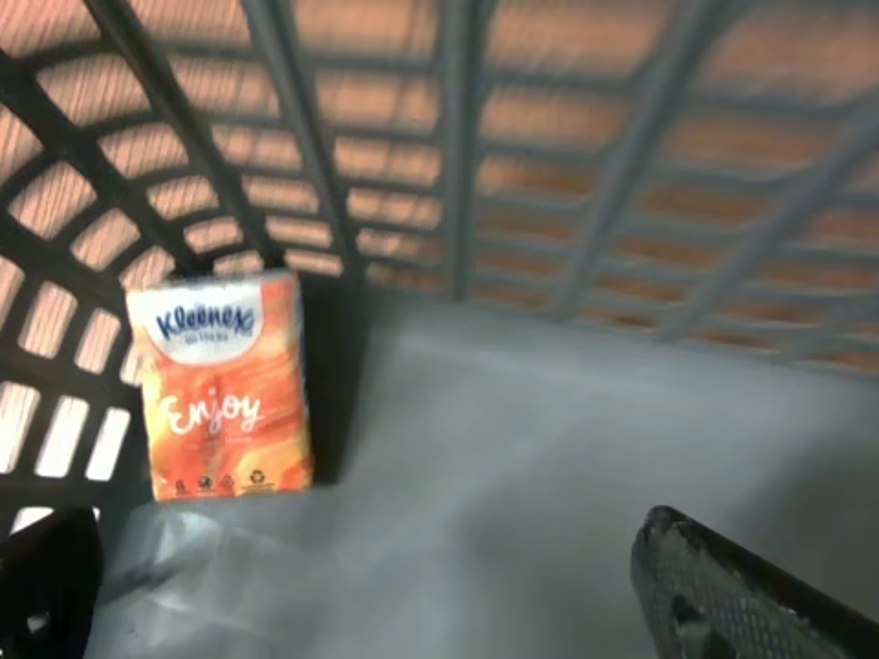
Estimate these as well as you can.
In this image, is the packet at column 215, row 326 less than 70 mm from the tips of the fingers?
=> no
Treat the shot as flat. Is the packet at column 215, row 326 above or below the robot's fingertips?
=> above
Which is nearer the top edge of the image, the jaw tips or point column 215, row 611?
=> the jaw tips
